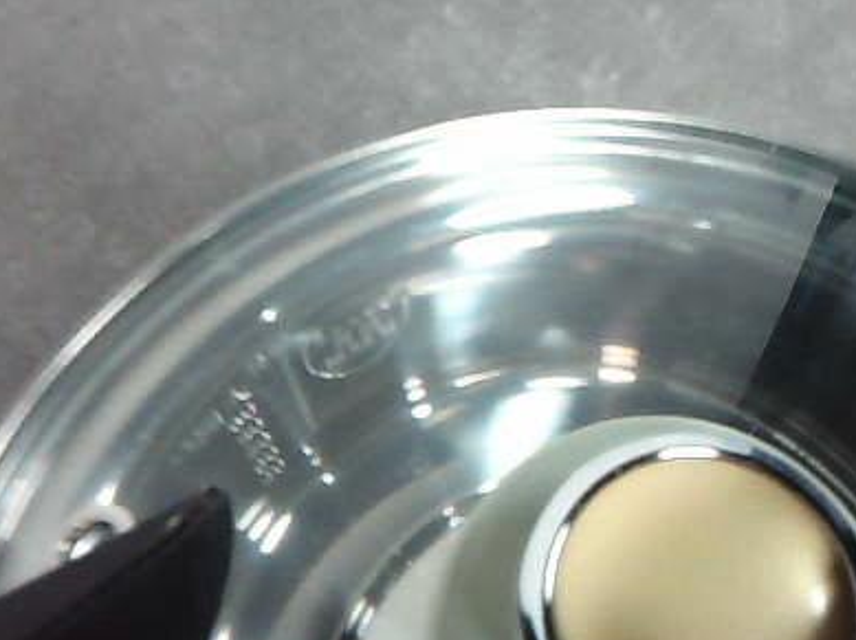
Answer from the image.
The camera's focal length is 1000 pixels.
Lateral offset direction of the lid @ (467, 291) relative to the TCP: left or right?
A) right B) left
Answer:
B)
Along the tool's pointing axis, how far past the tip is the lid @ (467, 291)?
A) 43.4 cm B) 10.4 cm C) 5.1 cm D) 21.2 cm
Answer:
B)
